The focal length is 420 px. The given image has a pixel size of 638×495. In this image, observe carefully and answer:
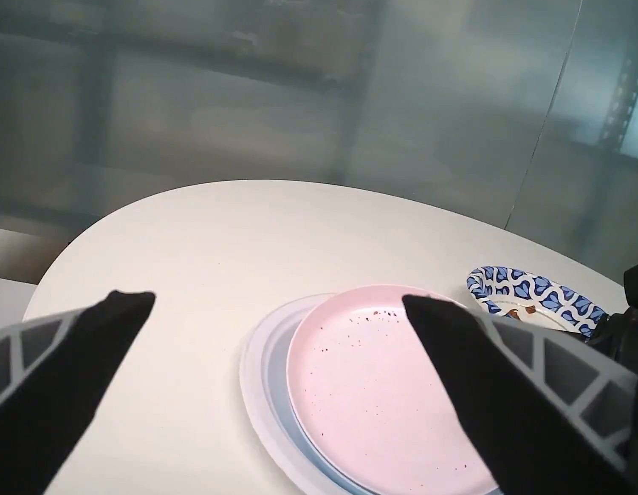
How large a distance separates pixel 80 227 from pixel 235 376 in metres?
0.812

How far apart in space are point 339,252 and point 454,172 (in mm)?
548

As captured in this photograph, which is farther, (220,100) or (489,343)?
(220,100)

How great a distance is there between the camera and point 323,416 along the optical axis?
30.5 centimetres

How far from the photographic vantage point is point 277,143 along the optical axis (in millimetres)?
913

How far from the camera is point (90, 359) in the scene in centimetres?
8.0

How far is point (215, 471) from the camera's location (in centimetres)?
25.0

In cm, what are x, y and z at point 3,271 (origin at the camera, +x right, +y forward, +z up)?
(-84.5, 99.6, -8.4)

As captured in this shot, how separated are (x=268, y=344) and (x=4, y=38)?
896 millimetres

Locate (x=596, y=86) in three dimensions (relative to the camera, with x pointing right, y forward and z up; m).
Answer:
(0.695, 0.950, 0.382)

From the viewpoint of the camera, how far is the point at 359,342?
38.7 cm

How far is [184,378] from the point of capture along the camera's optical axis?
0.309m

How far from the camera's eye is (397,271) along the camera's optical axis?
1.889 ft

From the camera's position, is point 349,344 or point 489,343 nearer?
point 489,343

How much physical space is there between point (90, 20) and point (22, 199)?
0.456 m

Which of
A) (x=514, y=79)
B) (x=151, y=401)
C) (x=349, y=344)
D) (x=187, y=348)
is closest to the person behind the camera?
(x=151, y=401)

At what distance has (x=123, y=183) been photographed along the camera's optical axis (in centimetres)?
90.4

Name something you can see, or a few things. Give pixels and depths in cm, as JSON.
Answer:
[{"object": "round white table", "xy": [185, 479], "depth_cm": 23.9}, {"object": "pink plate", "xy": [381, 398], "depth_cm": 33.8}]
